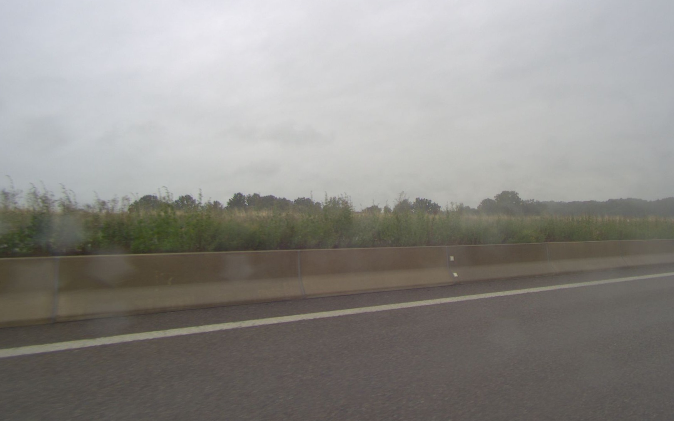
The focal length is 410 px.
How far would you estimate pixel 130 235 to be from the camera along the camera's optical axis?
22.5 ft

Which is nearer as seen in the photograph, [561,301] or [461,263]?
[561,301]

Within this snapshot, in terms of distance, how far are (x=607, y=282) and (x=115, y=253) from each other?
382 inches

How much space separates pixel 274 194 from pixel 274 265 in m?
1.35

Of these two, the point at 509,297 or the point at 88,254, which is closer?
the point at 88,254

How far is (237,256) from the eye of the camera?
22.3ft

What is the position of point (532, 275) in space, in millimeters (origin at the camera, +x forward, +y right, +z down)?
(9931, 4806, 1534)

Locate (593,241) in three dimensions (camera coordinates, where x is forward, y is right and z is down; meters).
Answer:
(11.64, 7.43, 0.86)

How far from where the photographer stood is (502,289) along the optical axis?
311 inches

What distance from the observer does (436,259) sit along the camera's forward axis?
28.7 ft

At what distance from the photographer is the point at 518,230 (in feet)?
35.0

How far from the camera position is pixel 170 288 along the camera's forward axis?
6.18 metres

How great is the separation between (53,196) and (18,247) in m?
0.86

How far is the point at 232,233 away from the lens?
7343 mm

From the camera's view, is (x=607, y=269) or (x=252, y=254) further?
(x=607, y=269)

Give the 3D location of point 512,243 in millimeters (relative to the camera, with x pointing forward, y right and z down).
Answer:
(9975, 4328, 787)

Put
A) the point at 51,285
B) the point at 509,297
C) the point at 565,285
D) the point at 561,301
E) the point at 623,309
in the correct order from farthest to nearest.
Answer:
the point at 565,285 > the point at 509,297 > the point at 561,301 > the point at 623,309 > the point at 51,285

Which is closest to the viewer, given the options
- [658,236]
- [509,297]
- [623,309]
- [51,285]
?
[51,285]

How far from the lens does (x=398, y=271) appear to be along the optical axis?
819 centimetres

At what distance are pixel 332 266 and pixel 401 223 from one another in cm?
212

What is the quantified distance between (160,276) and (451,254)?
5.84 meters

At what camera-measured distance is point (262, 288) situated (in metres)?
6.81

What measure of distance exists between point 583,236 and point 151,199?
1170 cm
